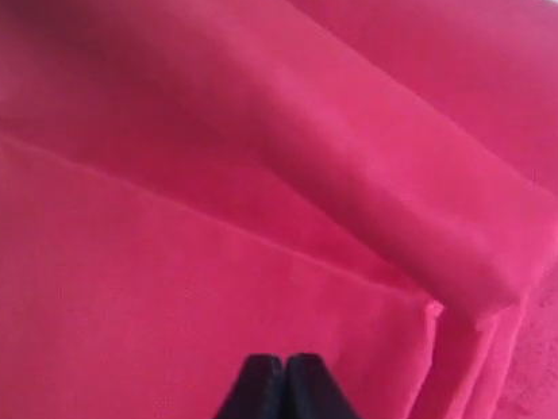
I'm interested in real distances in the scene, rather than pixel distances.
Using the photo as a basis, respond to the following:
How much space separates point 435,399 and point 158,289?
0.116 metres

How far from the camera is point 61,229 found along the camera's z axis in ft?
0.901

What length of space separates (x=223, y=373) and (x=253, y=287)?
0.036 meters

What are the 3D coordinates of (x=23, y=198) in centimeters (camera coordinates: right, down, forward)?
(-10.6, -0.5, 27.7)

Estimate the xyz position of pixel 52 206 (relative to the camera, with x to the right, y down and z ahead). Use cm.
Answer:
(-9.3, -0.1, 27.5)

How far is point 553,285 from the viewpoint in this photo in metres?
0.249

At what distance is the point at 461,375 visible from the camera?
0.818 ft

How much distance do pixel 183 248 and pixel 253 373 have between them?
6.58 inches

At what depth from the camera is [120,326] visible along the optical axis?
0.271 meters

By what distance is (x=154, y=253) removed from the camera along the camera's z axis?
270mm

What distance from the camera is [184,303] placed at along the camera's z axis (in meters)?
0.268

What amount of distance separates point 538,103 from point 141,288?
6.69 inches

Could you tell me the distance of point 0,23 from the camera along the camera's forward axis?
268 millimetres

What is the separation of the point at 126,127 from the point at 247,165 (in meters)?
0.052

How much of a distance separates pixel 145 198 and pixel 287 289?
2.71 inches

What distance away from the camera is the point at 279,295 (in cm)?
26.3

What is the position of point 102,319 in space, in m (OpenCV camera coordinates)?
(-0.072, 0.045, 0.272)

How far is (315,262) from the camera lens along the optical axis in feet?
0.862
